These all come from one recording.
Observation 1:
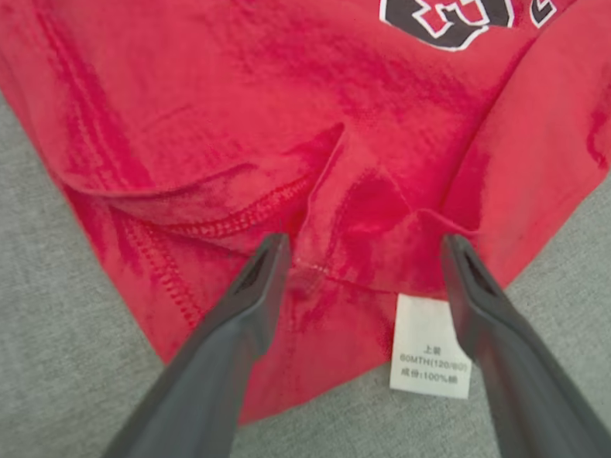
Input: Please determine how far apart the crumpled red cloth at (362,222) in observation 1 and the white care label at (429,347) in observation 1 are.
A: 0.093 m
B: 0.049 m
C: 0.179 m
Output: B
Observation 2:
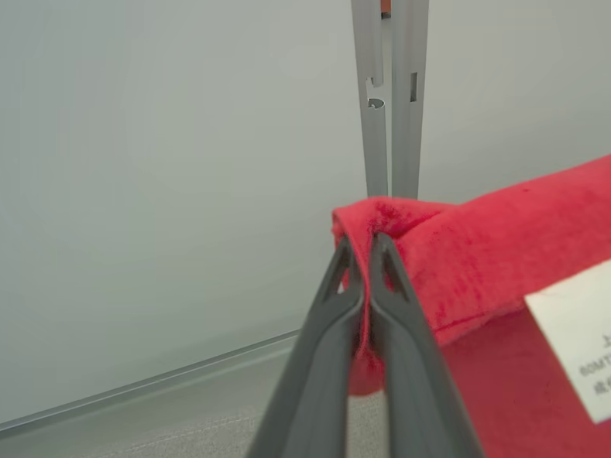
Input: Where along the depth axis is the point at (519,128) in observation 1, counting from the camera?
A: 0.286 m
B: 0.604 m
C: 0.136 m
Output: C
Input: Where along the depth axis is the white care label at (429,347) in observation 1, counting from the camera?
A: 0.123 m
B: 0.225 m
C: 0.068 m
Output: A
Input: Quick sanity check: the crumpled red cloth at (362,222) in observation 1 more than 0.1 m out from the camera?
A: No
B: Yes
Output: B
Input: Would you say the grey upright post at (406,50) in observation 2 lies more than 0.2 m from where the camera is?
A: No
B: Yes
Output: B
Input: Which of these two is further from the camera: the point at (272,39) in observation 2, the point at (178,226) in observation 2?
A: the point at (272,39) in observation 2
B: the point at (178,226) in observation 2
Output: B
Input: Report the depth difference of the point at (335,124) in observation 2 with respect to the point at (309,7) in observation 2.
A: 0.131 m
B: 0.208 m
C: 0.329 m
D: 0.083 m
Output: D
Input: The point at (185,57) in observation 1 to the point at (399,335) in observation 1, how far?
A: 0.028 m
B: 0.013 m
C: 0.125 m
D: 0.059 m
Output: C
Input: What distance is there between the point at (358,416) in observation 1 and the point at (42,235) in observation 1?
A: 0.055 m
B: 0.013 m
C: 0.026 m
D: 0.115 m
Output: D
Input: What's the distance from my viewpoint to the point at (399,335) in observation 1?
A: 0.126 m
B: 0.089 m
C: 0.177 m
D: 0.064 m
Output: A
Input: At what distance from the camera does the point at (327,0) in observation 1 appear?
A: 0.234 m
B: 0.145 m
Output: B
